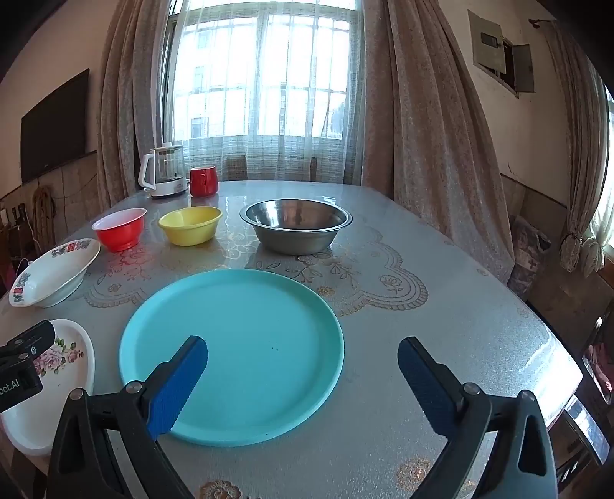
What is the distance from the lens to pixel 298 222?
41.7 cm

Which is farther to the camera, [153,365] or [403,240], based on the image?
[403,240]

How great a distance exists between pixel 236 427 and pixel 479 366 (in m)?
0.237

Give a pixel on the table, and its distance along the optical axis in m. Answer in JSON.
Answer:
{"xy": [441, 338], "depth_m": 0.220}

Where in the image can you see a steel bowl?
[296,225]

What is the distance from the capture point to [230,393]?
0.157m

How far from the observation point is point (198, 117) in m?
0.920

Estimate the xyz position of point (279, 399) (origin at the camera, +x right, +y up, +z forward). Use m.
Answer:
(-0.017, -0.098, 0.158)

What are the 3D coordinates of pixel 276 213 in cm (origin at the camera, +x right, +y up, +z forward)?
(-4.6, 9.9, 41.7)

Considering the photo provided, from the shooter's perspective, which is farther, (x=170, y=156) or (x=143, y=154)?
(x=143, y=154)

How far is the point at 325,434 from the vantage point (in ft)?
0.443

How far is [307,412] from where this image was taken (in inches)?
5.60

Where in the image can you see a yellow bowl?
(191, 225)

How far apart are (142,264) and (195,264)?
0.308 feet

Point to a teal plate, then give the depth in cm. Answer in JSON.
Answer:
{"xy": [238, 349], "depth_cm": 19.5}

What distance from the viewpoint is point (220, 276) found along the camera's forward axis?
0.279 m

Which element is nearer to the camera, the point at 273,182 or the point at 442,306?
the point at 442,306

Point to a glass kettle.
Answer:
(165, 175)

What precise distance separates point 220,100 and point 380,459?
1.313 metres

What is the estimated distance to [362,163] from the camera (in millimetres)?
1033

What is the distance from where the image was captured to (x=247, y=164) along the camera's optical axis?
1.082 meters

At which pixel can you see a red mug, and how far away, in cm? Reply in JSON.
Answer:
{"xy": [203, 180], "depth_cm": 61.1}

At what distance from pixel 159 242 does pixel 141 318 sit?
0.221 metres
